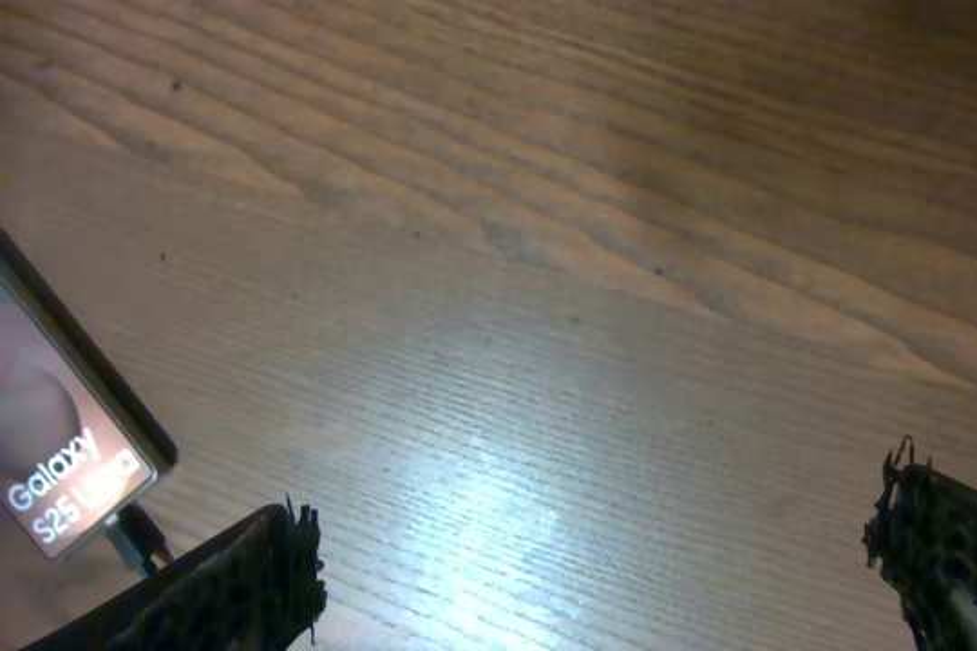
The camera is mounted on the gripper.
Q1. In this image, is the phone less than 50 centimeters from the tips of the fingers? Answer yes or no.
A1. yes

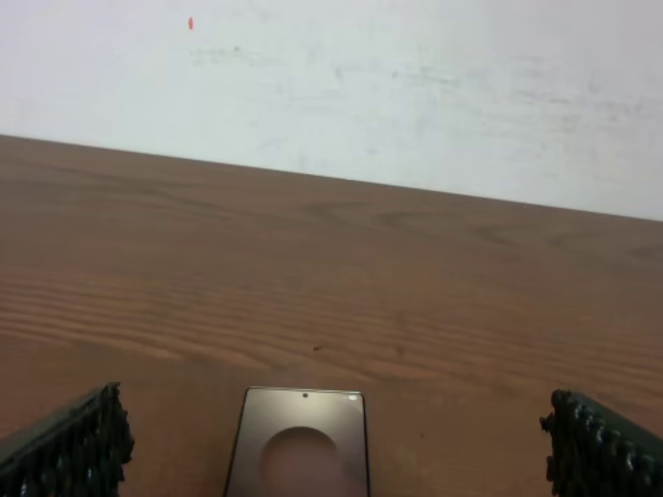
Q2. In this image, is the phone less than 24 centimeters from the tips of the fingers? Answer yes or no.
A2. yes

